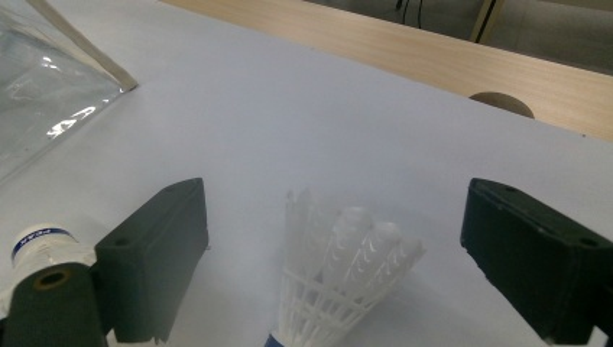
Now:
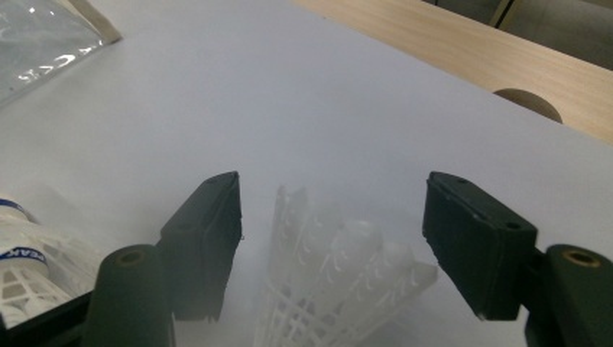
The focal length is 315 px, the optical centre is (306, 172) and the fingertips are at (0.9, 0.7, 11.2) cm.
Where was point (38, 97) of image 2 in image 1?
[72, 143]
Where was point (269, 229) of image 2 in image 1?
[282, 231]
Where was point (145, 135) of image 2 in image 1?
[167, 164]
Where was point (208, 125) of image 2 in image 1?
[221, 150]
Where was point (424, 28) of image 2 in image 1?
[401, 47]
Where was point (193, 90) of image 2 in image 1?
[204, 122]
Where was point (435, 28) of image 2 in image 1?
[412, 46]
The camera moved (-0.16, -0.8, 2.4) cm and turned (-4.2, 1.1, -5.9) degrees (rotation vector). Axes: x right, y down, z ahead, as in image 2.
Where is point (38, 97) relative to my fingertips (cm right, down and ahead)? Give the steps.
Same point in image 1: (72, 143)
Lens distortion: small
With the camera's turn undone = (72, 143) rotated by (4.2, -1.1, 5.9) degrees = (65, 94)
Parallax in x = 65 − 38 = 27 px
Pixels from centre = 65 − 306 = -241 px
Depth = (focal length × move right − pixels from centre × move ahead) / parallax = (315 × (-0.16) − (-241) × 2.4) / 27 = (-50.4 − (-578.4)) / 27 = 528 / 27 = 19.6 cm
Right of the camera = (x − centre x) × depth / focal length = (38 − 306) × 19.6 / 315 = -16.7 cm
Down from the camera = (y − centre y) × depth / focal length = (97 − 172) × 19.6 / 315 = -4.7 cm
Offset = (right, down, depth) − fingertips = (-16.7, -4.7, 19.6) − (0.9, 0.7, 11.2) = (-17.6, -5.4, 8.4) cm
Is that point where the fingertips would close? no
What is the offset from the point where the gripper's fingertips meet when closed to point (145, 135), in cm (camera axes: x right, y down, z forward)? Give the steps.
Same point in image 1: (167, 164)
Lens distortion: small
With the camera's turn undone = (167, 164) rotated by (4.2, -1.1, 5.9) degrees = (162, 126)
Parallax in x = 162 − 145 = 17 px
Pixels from centre = 162 − 306 = -144 px
Depth = (focal length × move right − pixels from centre × move ahead) / parallax = (315 × (-0.16) − (-144) × 2.4) / 17 = (-50.4 − (-345.6)) / 17 = 295.2 / 17 = 17.4 cm
Right of the camera = (x − centre x) × depth / focal length = (145 − 306) × 17.4 / 315 = -8.9 cm
Down from the camera = (y − centre y) × depth / focal length = (135 − 172) × 17.4 / 315 = -2.0 cm
Offset = (right, down, depth) − fingertips = (-8.9, -2.0, 17.4) − (0.9, 0.7, 11.2) = (-9.8, -2.7, 6.2) cm
Is that point where the fingertips would close? no
